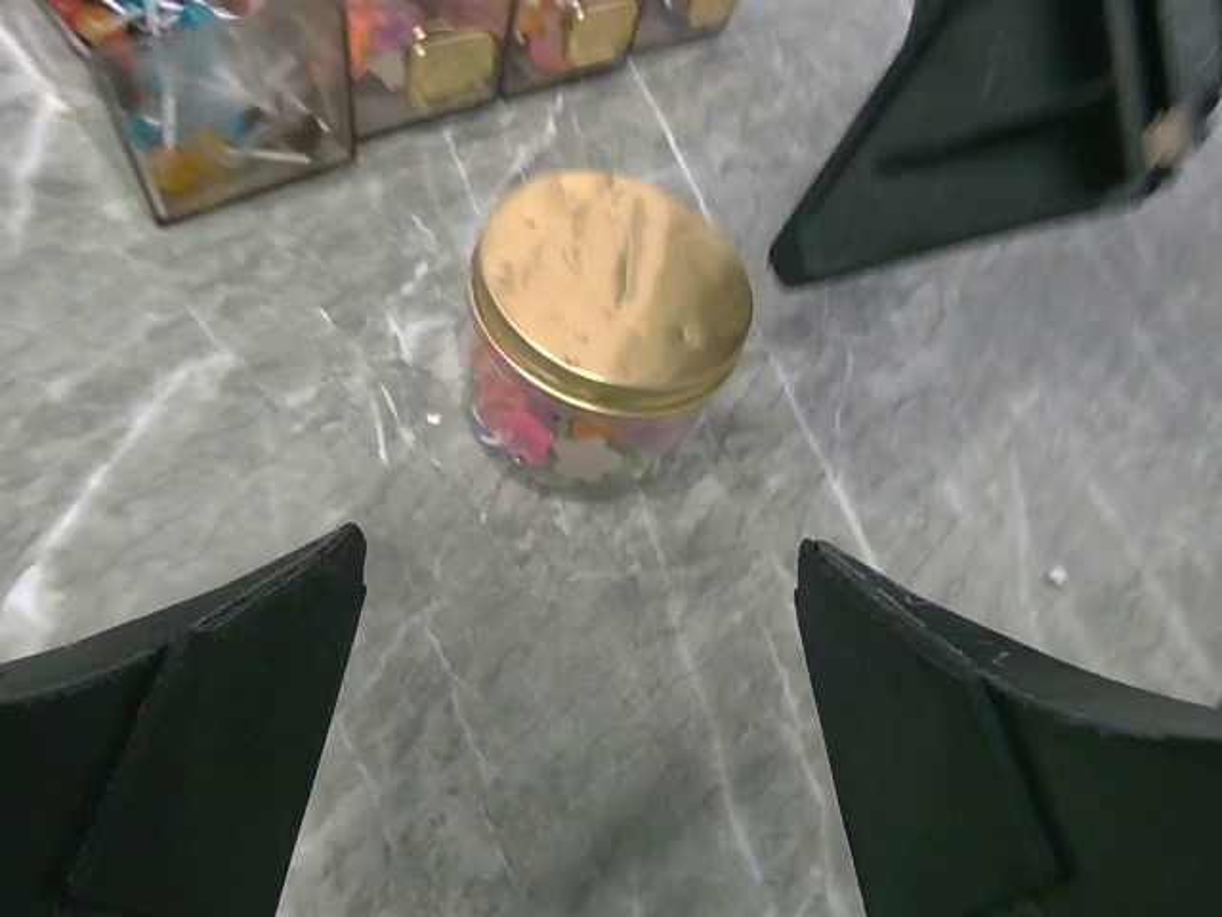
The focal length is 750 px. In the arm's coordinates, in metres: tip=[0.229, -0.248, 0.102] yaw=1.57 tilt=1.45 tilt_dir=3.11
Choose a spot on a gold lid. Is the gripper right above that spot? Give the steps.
Gold lid: at (608, 291)
Spot straight below the gripper: (510, 672)
Gap right in the picture ≈ 0.008 m
Gap up in the picture ≈ 0.088 m
Picture right, in the arm's axes = (cos(yaw), sin(yaw)) = (cos(1.57), sin(1.57)) = (0.001, 1.000)
Picture up, in the arm's axes = (-sin(yaw), cos(yaw)) = (-1.000, 0.001)
Move = gap right × picture right + gap up × picture up = 0.008 × (0.001, 1.000) + 0.088 × (-1.000, 0.001) = (-0.088, 0.008) m
Target = tip + move = (0.229, -0.248) + (-0.088, 0.008) = (0.141, -0.240) m
Distance to move = √((-0.088)² + 0.008²) = 0.088 m
Lined up (within 0.02 m)? 0.088 ≥ 0.02, so no
